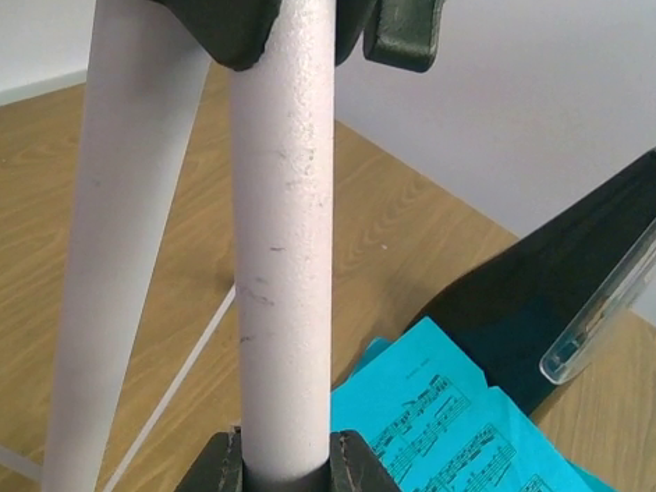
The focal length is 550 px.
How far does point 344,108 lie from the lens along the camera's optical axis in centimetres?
69.0

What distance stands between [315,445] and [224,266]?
1.075 ft

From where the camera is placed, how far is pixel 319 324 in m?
0.073

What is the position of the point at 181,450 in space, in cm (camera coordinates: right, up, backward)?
(-7.8, -11.0, -28.3)

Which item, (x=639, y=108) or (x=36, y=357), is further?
(x=639, y=108)

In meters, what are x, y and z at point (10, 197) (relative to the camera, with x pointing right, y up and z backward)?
(-0.218, 0.034, -0.359)

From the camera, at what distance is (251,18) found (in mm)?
62

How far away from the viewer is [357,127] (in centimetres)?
69.3

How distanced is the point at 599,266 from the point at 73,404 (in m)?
0.286

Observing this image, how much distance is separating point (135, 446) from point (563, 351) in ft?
0.833

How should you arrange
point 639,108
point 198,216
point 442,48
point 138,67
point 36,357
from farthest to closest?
1. point 442,48
2. point 639,108
3. point 198,216
4. point 36,357
5. point 138,67

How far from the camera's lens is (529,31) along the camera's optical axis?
56.8 cm

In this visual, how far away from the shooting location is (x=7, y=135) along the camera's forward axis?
402 millimetres

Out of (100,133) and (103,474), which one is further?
(103,474)

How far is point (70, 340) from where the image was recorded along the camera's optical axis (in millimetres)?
136

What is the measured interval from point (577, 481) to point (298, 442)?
333mm

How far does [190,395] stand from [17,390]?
0.092 metres

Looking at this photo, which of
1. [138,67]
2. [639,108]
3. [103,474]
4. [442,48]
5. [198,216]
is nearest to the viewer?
[138,67]

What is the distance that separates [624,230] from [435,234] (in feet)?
0.779

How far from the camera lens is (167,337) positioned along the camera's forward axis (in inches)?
13.01

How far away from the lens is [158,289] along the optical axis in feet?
1.162

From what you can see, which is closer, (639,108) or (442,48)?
(639,108)

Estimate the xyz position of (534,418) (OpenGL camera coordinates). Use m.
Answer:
(0.139, -0.117, -0.376)
